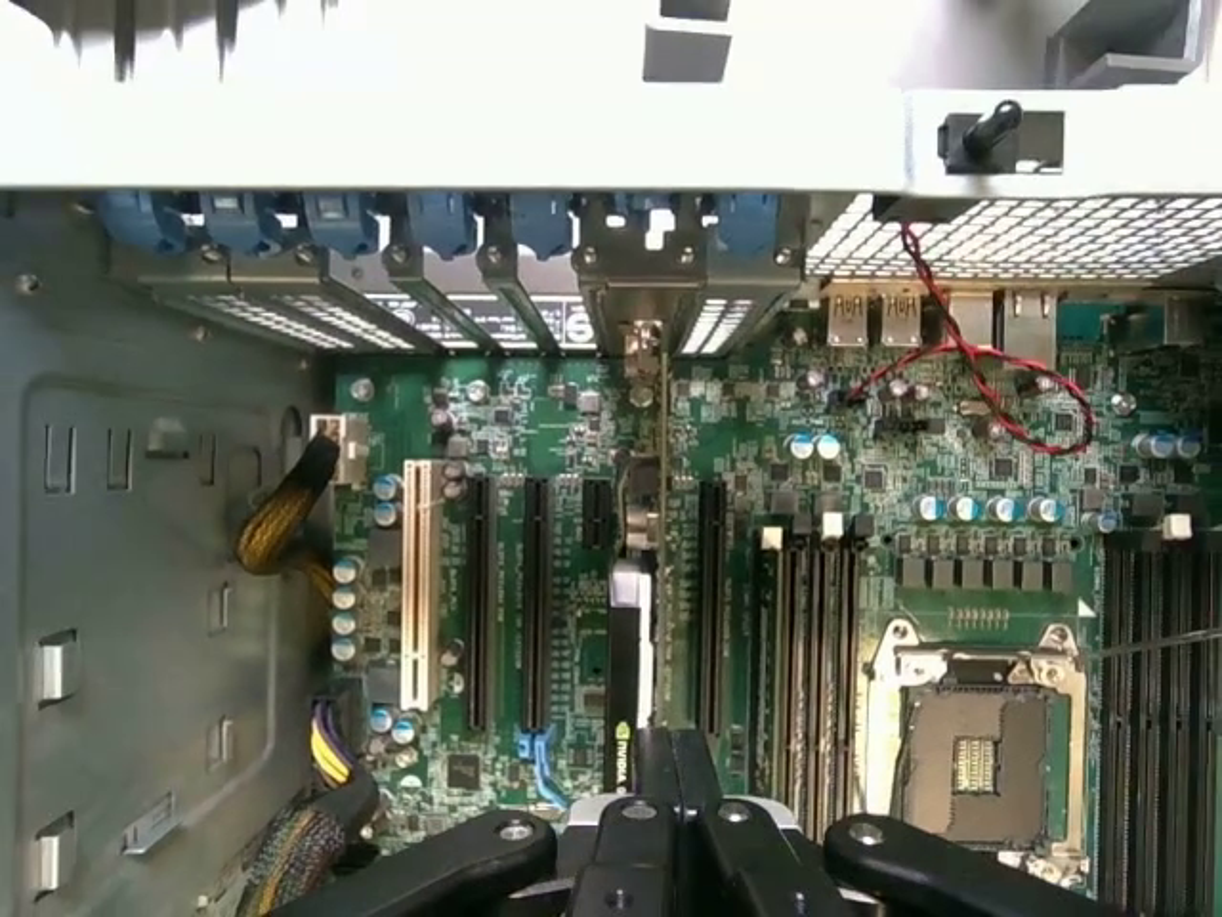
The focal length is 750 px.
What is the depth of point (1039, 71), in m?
0.279
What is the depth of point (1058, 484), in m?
0.265
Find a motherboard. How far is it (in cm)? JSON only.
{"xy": [867, 591], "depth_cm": 26.7}
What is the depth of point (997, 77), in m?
0.279
